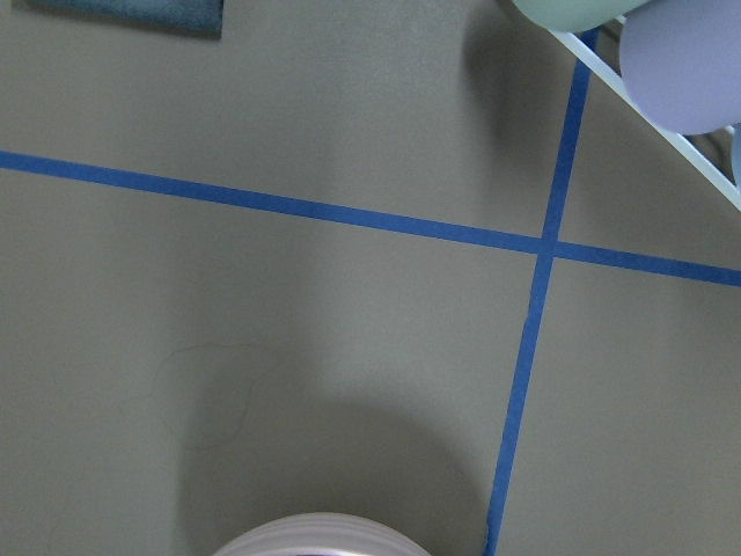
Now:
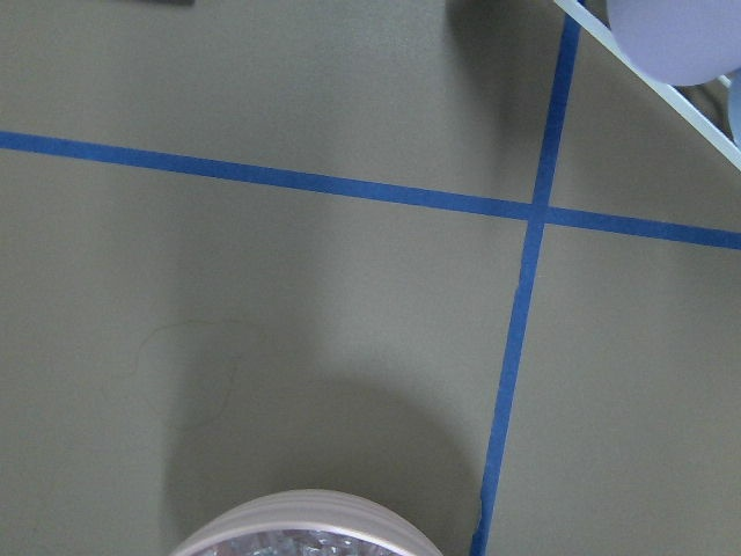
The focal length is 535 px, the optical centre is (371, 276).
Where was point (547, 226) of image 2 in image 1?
[555, 260]
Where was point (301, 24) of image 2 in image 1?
[324, 62]
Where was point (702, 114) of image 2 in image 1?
[708, 160]
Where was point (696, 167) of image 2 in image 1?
[699, 206]
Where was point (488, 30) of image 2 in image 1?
[502, 72]
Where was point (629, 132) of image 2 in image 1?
[636, 172]
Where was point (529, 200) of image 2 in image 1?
[539, 235]
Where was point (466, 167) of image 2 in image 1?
[478, 201]
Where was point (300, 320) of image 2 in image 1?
[315, 345]
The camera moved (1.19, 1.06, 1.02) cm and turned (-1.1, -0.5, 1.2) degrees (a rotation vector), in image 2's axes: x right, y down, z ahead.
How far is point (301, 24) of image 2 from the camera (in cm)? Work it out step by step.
Same point in image 1: (324, 62)
Lens distortion: small
Corrected for the turn = (324, 62) rotated by (1.1, 0.5, -1.2) degrees = (324, 51)
Parallax in y = 51 - 24 = 27 px
Pixels from centre = 51 - 276 = -225 px
Depth = (focal length * move down - pixels from centre * move ahead) / parallax = (535 * 1.06 - (-225) * 1.02) / 27 = (567.1 - (-229.5)) / 27 = 796.6 / 27 = 29.5 cm
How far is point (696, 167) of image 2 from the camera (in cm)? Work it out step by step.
Same point in image 1: (699, 206)
Lens distortion: small
Corrected for the turn = (699, 206) rotated by (1.1, 0.5, -1.2) degrees = (705, 188)
Parallax in y = 188 - 167 = 21 px
Pixels from centre = 188 - 276 = -88 px
Depth = (focal length * move down - pixels from centre * move ahead) / parallax = (535 * 1.06 - (-88) * 1.02) / 21 = (567.1 - (-89.76)) / 21 = 656.86 / 21 = 31.3 cm
